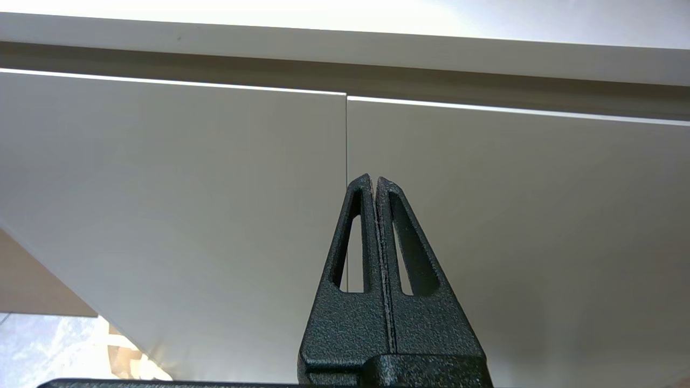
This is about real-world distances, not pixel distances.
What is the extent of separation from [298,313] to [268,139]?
0.332 meters

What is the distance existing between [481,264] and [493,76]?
21.9 cm

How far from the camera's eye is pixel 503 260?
382 millimetres

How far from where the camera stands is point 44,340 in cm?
99.3

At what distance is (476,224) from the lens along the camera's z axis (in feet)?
1.142

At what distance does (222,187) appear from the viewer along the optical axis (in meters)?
0.364

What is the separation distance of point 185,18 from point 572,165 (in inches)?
12.64

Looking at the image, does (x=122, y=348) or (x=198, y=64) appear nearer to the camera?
(x=198, y=64)

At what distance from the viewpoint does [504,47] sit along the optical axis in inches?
9.17

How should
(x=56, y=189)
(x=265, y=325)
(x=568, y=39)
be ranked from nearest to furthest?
(x=568, y=39) → (x=56, y=189) → (x=265, y=325)

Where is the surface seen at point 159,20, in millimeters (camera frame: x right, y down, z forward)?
(-135, -130, 252)

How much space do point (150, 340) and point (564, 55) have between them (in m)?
0.853

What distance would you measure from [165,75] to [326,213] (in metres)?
0.193

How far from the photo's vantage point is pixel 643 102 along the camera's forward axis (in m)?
0.249

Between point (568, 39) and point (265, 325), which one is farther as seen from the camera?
point (265, 325)

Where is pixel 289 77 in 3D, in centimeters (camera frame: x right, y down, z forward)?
(-4.4, -9.5, 27.4)

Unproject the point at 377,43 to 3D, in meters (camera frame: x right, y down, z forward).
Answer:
(0.022, -0.108, 0.242)

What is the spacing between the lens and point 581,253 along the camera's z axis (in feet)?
1.169

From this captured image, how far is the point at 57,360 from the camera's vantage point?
95.7 cm

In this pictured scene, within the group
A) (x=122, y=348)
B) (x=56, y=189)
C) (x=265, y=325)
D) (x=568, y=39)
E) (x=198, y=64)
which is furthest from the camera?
(x=122, y=348)

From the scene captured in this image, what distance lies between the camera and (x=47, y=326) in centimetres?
101.9

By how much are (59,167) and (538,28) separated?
472mm

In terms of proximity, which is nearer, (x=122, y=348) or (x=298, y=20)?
(x=298, y=20)
